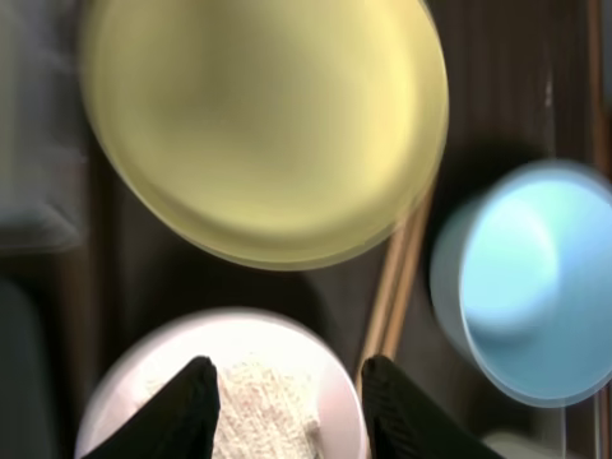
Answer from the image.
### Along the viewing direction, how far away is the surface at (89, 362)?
Looks like 19.7 centimetres.

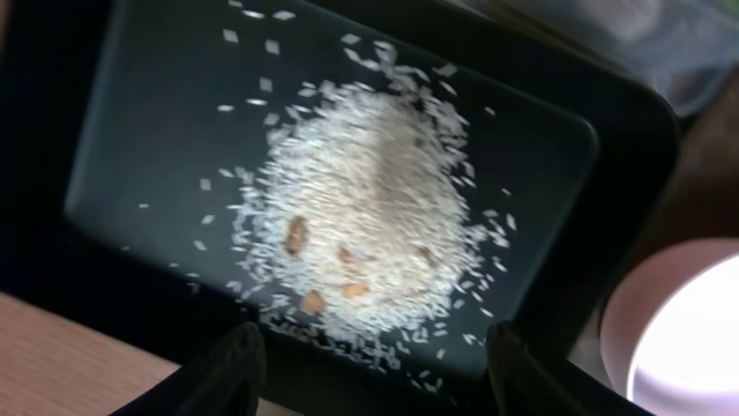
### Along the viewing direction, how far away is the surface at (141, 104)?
Looks like 19.3 centimetres.

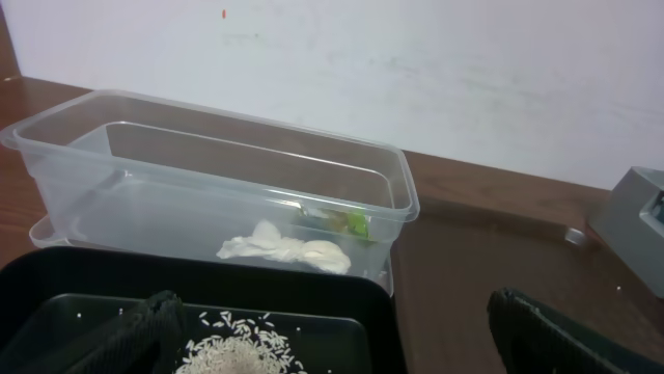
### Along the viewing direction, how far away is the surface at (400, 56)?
Looks like 54.5 centimetres.

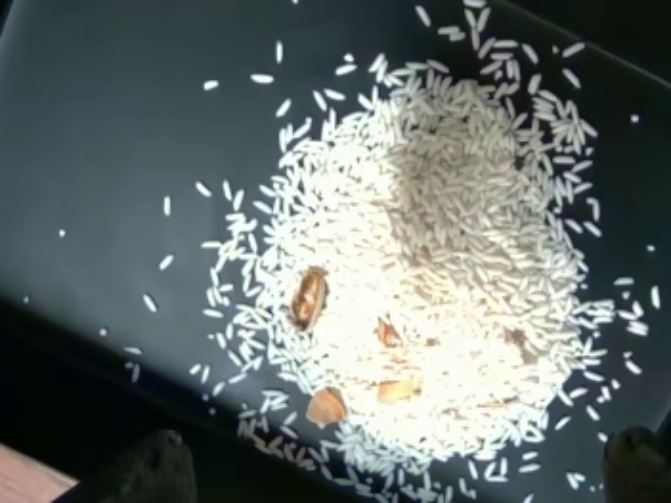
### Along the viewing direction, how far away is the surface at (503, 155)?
Looks like 18.8 centimetres.

